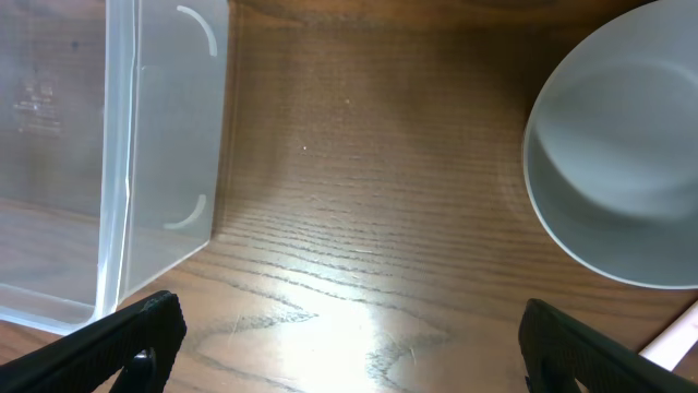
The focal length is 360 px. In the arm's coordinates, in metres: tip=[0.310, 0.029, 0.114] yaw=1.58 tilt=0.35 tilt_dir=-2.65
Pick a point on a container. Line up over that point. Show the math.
Container: pixel (112, 63)
Going straight down, the gripper lands at: (381, 227)
Error right in the picture ≈ -0.105 m
Error up in the picture ≈ 0.082 m
Picture right, in the arm's axes = (cos(yaw), sin(yaw)) = (cos(1.58), sin(1.58)) = (-0.009, 1.000)
Picture up, in the arm's axes = (-sin(yaw), cos(yaw)) = (-1.000, -0.009)
Move = error right · picture right + error up · picture up = -0.105 · (-0.009, 1.000) + 0.082 · (-1.000, -0.009) = (-0.081, -0.106) m
Target = tip + move = (0.310, 0.029) + (-0.081, -0.106) = (0.229, -0.077) m
Distance to move = √((-0.081)² + (-0.106)²) = 0.133 m
Lined up before the move (within 0.02 m)? 0.133 ≥ 0.02, so no
